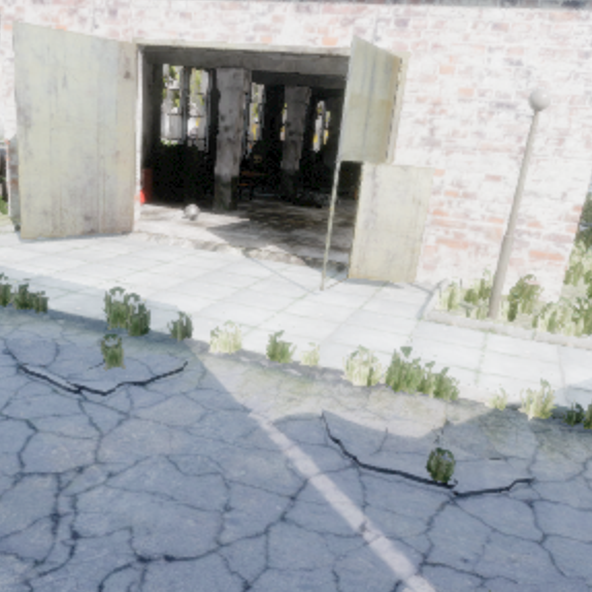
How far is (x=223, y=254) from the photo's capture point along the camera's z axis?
14.1m

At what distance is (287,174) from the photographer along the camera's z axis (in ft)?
84.6

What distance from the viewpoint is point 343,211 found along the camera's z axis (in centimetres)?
2335

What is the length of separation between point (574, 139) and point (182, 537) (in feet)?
34.7

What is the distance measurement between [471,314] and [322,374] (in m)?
3.87

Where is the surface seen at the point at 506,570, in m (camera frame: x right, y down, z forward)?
(1.41, 1.85, 4.33)

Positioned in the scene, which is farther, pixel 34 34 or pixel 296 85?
pixel 296 85

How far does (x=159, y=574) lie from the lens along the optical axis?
384 centimetres

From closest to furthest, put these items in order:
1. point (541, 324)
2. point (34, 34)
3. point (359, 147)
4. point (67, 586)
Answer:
point (67, 586) < point (541, 324) < point (359, 147) < point (34, 34)

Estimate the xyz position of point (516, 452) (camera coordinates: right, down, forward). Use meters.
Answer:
(2.04, 1.48, 6.17)

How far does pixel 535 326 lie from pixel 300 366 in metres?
4.72

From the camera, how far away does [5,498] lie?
14.5 ft

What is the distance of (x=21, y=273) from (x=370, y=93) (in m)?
6.51

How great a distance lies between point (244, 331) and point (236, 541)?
4.86 meters

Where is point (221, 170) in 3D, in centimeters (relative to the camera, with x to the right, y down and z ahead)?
(-226, -362, 2012)

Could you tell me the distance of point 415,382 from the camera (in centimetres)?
733

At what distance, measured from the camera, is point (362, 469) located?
18.0 ft

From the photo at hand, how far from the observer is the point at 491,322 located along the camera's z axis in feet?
33.7

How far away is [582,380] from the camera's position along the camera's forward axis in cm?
839

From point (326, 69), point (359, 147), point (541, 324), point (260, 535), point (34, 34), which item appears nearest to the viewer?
point (260, 535)

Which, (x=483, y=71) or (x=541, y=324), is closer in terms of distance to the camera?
(x=541, y=324)

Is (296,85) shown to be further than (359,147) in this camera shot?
Yes

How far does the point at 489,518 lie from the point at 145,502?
260cm
